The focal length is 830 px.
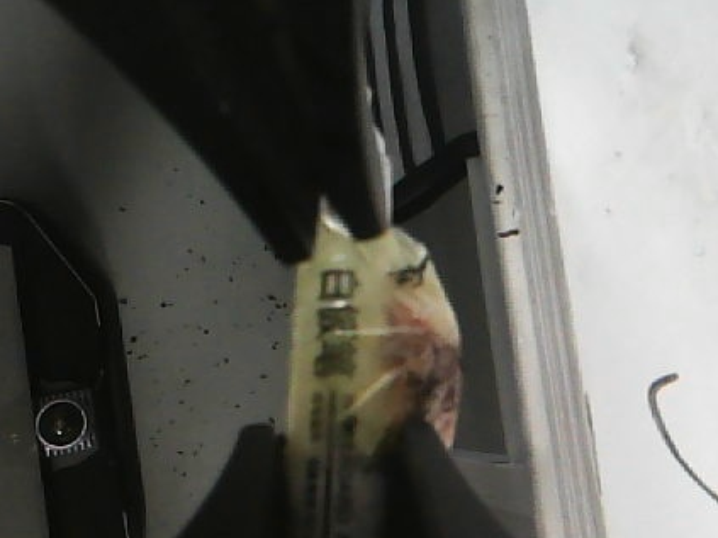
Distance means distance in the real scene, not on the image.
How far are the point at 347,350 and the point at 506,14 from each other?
0.582 feet

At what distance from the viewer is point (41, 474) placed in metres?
0.824

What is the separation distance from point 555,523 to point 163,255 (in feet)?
2.910

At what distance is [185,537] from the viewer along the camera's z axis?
8.4cm

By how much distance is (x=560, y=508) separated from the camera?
0.243m

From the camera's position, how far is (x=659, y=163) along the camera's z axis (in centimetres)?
23.7

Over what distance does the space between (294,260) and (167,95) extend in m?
0.028

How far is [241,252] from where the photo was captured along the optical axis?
43.03 inches

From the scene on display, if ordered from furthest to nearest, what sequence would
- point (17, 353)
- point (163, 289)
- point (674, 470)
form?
point (163, 289)
point (17, 353)
point (674, 470)

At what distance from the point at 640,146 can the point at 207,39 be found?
19.0cm

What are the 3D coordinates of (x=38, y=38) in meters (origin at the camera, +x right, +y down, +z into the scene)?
(-0.423, -0.304, 1.095)

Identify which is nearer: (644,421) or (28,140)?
(644,421)

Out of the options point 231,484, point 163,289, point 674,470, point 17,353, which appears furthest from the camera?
point 163,289

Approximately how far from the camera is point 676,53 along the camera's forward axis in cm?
23.7

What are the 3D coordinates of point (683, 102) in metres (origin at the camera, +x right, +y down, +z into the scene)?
(0.091, -0.047, 0.235)

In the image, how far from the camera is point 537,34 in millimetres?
259

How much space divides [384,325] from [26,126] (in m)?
1.059

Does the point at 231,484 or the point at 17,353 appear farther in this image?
the point at 17,353

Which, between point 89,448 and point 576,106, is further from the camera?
point 89,448

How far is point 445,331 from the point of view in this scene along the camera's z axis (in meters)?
0.127

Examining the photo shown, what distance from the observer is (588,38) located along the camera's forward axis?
0.822 feet

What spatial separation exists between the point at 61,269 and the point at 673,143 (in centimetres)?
82.6

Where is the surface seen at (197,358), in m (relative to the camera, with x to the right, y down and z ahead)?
(-0.205, 0.114, 1.053)
